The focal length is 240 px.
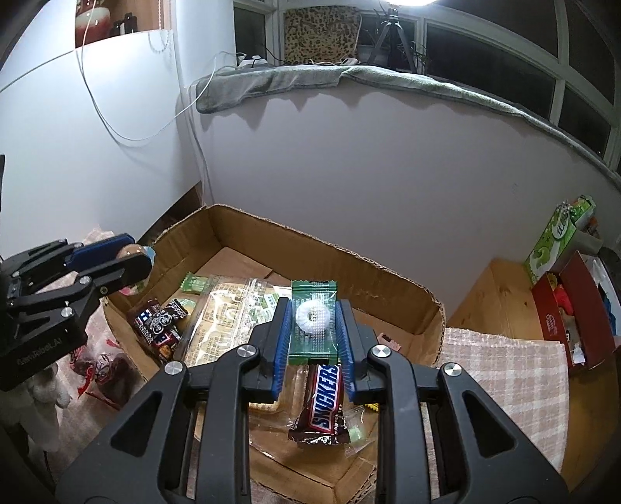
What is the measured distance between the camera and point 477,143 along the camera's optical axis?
1.351 feet

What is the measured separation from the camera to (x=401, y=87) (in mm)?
394

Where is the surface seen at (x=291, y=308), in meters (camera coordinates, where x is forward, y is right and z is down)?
(0.116, -0.010, 0.032)

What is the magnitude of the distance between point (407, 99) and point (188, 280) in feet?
1.692

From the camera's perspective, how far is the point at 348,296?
0.712ft

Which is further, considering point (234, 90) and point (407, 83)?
point (234, 90)

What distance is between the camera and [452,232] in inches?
23.06

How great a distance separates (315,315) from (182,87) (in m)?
0.721

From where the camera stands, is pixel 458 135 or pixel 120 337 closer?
pixel 120 337

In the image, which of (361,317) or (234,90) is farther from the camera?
(234,90)

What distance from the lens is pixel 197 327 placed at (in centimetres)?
16.6

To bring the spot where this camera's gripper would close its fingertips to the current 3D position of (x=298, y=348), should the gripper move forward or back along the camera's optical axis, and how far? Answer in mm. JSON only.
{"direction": "back", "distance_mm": 26}

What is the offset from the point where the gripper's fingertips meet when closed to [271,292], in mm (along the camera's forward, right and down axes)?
(62, -34, 2)

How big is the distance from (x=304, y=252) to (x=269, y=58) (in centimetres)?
118.8

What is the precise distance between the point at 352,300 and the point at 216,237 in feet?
0.577

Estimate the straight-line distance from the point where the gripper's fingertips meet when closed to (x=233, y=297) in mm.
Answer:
92

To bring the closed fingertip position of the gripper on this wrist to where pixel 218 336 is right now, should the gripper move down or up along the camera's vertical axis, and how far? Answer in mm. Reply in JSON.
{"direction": "down", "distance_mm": 32}

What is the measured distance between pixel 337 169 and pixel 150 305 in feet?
1.645

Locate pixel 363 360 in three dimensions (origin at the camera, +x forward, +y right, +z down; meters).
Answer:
(0.075, 0.018, 0.040)

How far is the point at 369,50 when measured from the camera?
77.1cm

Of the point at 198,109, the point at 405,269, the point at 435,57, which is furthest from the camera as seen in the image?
the point at 435,57

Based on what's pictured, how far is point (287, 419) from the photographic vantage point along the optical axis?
0.135m

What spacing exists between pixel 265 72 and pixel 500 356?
0.660m

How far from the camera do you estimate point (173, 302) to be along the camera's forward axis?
199 mm

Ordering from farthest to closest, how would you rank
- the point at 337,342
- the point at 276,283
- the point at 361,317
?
the point at 276,283, the point at 361,317, the point at 337,342

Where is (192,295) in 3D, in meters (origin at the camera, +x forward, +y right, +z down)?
(0.235, -0.130, 0.055)

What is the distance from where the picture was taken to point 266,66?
705mm
